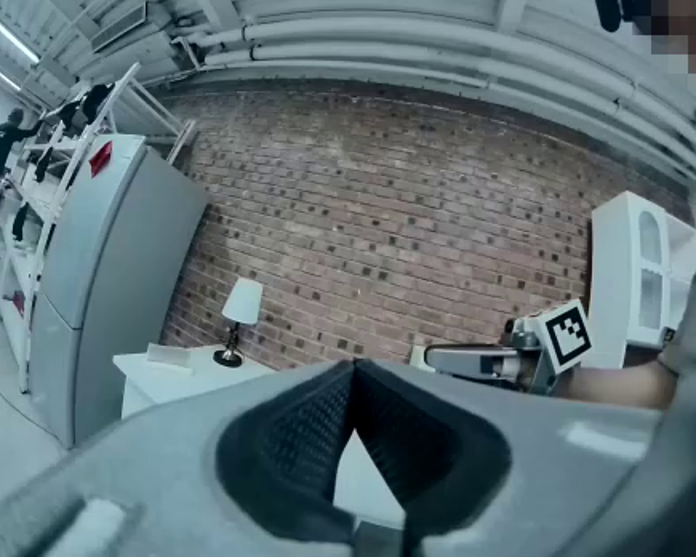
Question: quick q: pixel (488, 128) under 280 cm from the cam?
Answer: Yes.

Question: Depth estimate for pixel (509, 296), please.
Answer: About 102.9 cm.

Question: How far would I have to move to get from pixel (376, 253) to pixel (287, 232) in a straight line?
Answer: About 48.1 cm.

Question: Quick one: depth of pixel (501, 68)?
Answer: About 91.2 cm.

Question: What depth would a depth sensor at the camera report for pixel (287, 232)?
Answer: About 123.1 cm.

